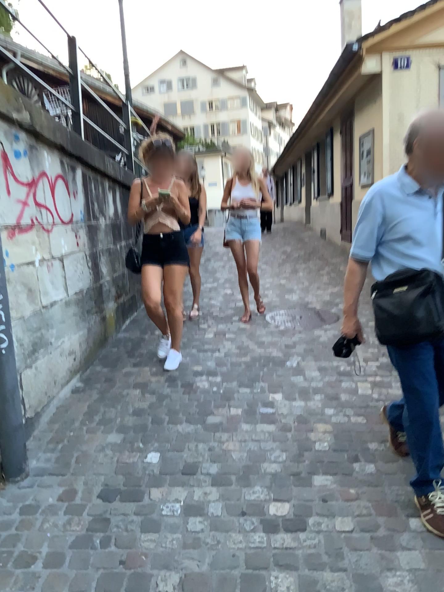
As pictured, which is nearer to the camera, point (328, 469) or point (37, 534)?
point (37, 534)

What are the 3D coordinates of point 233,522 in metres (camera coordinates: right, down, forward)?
(0.05, 0.94, 1.98)

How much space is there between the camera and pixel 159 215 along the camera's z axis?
11.6 ft

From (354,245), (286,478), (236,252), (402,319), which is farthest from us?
(236,252)

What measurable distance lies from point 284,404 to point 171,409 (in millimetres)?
700

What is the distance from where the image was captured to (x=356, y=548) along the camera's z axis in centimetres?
183

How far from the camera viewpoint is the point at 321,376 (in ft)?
11.4

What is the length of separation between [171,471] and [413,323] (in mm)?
1312

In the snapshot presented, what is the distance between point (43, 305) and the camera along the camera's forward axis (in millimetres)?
2920

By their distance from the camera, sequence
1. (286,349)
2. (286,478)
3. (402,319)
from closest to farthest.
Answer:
(402,319), (286,478), (286,349)

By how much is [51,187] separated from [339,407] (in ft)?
7.42

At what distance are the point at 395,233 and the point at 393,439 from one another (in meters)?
1.04

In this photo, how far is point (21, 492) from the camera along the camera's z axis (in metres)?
2.23

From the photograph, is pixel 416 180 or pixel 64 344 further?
pixel 64 344

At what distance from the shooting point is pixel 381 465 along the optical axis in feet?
7.73

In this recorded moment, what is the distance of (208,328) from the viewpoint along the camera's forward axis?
4719mm

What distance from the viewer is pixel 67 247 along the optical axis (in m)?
3.40

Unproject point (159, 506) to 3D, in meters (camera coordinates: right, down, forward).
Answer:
(-0.26, 0.92, 2.09)

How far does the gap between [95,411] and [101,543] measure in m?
1.22

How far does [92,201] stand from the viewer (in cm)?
408

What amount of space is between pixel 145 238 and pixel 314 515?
7.31 ft

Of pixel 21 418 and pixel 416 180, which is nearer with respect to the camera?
pixel 416 180

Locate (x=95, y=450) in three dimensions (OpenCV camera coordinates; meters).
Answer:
(-0.66, 0.84, 2.56)
